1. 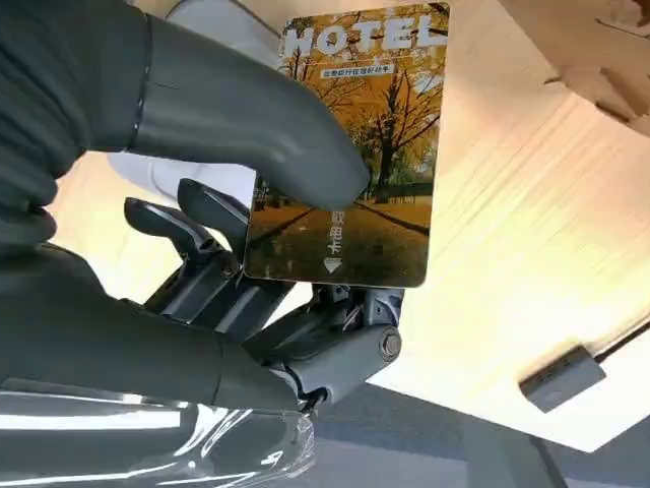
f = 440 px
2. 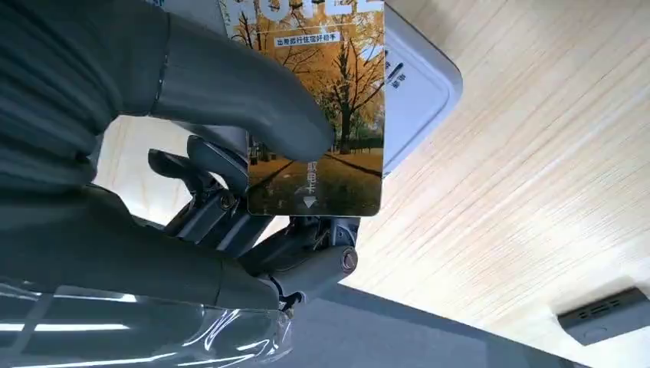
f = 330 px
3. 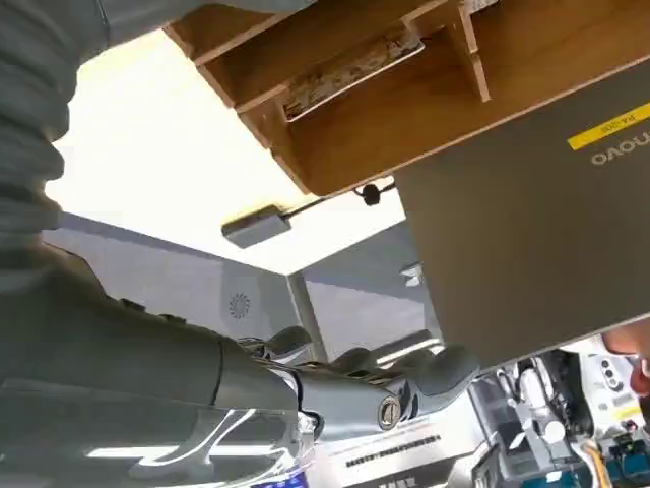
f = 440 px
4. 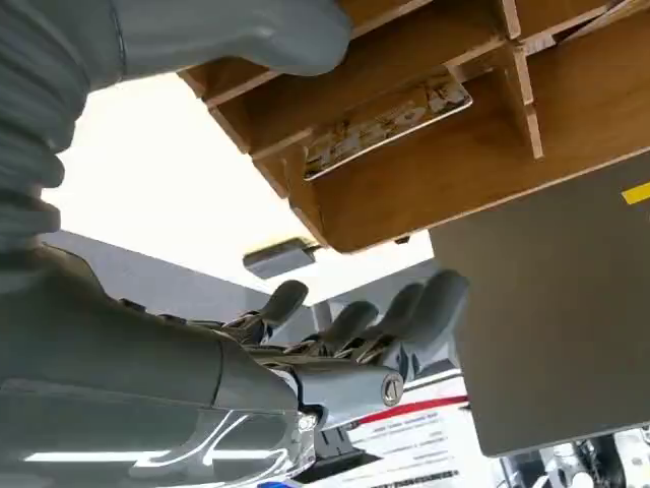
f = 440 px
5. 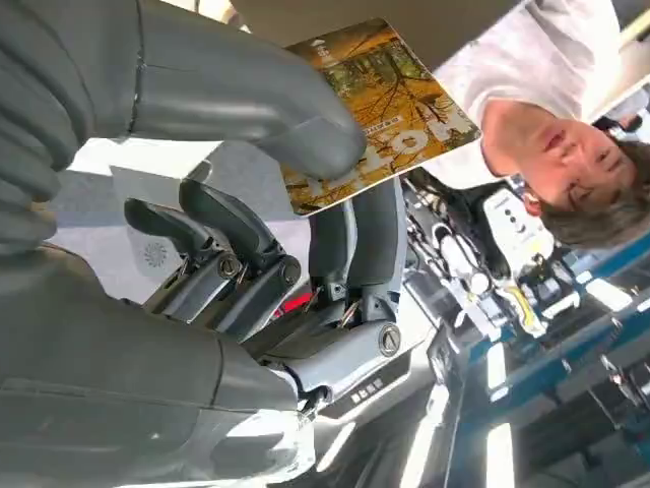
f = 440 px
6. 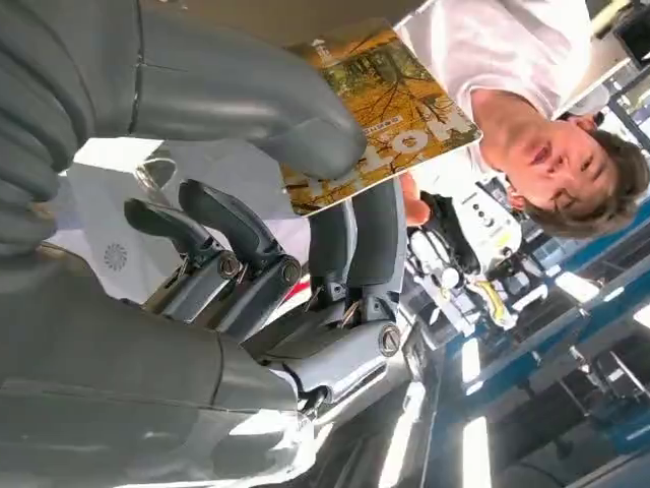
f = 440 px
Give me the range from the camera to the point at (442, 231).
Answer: About 202.7 centimeters.
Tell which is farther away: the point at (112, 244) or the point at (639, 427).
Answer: The point at (639, 427).
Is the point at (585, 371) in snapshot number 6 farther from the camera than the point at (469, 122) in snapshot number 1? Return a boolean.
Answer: True
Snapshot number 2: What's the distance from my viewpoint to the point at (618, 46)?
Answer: About 13.6 centimeters.
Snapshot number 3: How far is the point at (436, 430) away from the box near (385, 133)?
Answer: About 680.7 centimeters.
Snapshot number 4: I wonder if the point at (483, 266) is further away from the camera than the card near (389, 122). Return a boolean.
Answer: True
